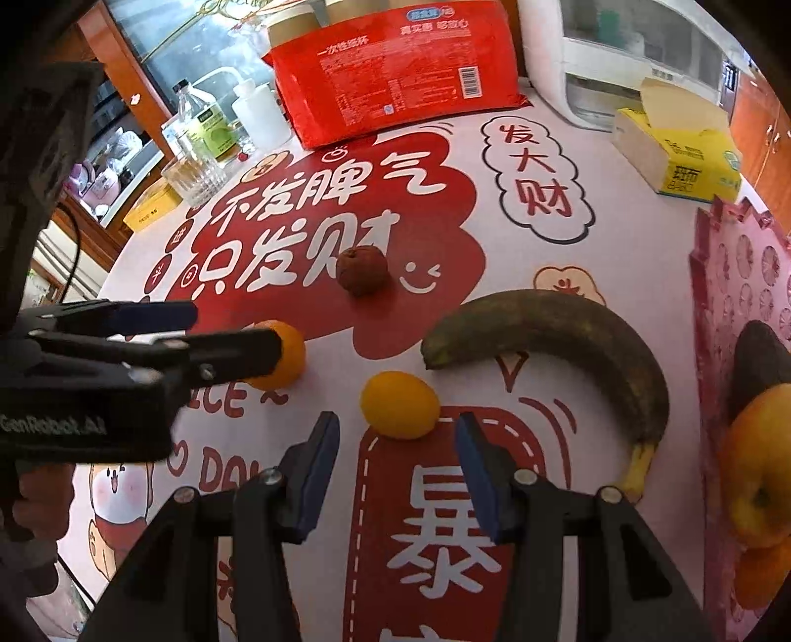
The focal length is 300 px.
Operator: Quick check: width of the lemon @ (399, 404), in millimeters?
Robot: My estimate is 36mm.
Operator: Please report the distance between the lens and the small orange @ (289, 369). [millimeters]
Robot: Around 155mm.
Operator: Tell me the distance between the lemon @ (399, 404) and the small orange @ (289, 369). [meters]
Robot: That's roughly 0.066m.
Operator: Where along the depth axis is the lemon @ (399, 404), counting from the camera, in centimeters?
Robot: I'd say 12.7cm.
